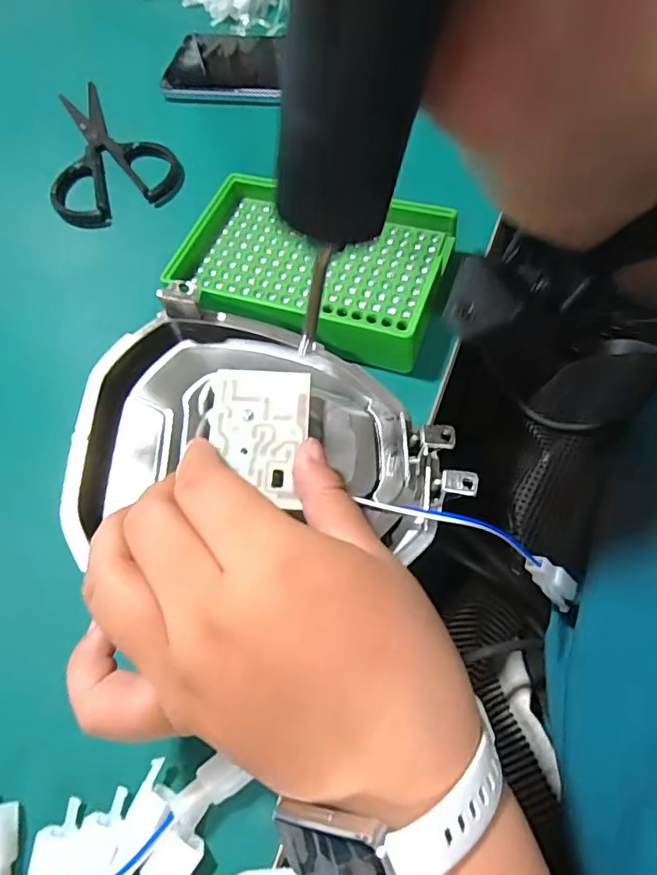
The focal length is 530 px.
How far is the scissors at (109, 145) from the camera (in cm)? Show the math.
Edges: (90, 81), (90, 230)
True size across the view ≈ 10.5 cm
Size in pixels = 230 - 81 = 149 px
Distance from the camera = focal length × true size / size in pixels = 530 × 10.5 / 149 = 37.3 cm
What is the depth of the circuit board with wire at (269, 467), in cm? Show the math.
Edges: (247, 371), (566, 614)
True size across the view ≈ 17.1 cm
Size in pixels = √((566 - 247)² + (614 - 371)²) = 401 px
Distance from the camera = focal length × true size / size in pixels = 530 × 17.1 / 401 = 22.6 cm
